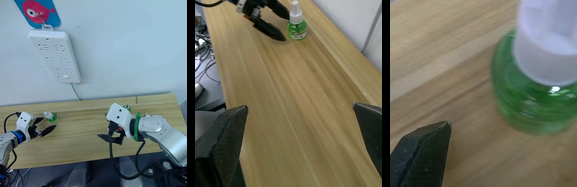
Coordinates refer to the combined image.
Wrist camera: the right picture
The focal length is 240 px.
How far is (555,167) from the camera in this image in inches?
4.47

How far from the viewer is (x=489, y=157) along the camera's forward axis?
0.384 ft

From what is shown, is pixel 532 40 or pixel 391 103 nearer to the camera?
pixel 532 40

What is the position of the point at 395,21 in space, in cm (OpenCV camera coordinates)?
(-5.6, -4.6, 16.3)

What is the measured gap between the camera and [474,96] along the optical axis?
0.133 metres

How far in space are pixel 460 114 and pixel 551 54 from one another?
7.5 cm

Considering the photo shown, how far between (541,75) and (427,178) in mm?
48

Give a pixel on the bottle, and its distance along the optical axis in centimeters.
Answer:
[548,76], 7.5 centimeters

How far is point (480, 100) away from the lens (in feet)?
0.431

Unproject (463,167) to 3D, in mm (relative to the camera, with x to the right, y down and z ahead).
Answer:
(-9, 35, 116)

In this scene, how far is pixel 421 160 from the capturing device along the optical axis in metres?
0.072

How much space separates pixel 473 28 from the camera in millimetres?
155

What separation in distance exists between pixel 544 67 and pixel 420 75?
3.56 inches

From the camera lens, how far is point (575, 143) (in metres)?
0.117

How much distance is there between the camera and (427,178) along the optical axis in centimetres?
7.6

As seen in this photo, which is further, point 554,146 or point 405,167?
point 554,146

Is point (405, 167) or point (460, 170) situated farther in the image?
point (460, 170)

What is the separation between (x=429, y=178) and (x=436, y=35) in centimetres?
10.0
